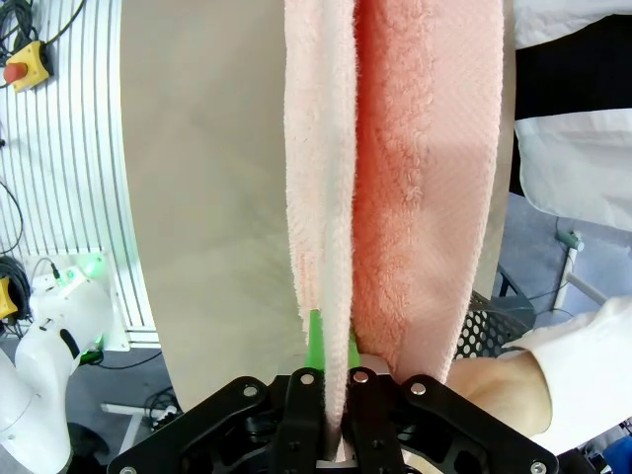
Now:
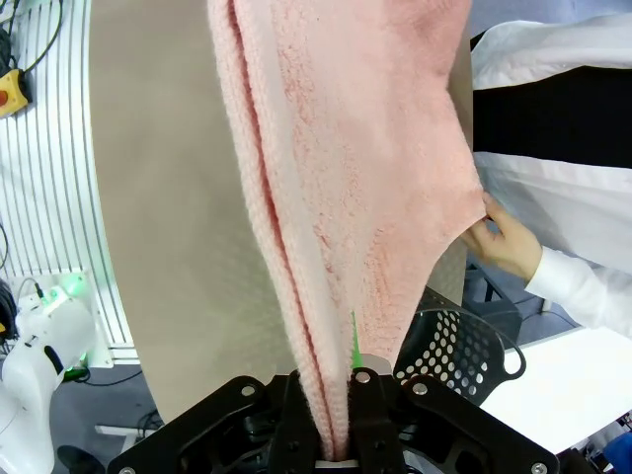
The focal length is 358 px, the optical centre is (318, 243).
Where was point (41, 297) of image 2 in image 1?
[57, 278]
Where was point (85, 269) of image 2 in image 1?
[104, 249]
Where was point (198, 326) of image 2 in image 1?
[226, 313]
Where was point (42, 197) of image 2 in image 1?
[62, 173]
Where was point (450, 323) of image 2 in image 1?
[482, 320]
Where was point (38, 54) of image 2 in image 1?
[61, 26]
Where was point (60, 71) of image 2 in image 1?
[85, 43]
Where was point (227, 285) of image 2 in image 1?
[259, 273]
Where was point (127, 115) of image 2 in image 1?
[161, 91]
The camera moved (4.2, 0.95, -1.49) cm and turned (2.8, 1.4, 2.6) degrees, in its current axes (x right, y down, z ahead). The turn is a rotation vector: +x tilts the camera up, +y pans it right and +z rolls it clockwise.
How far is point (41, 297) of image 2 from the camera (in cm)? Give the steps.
Match in image 1: (57, 278)
Lens distortion: too large to triangulate
Depth ≈ 58.6 cm
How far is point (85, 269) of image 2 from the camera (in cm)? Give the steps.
Match in image 1: (104, 249)
Lens distortion: too large to triangulate
Depth ≈ 63.5 cm
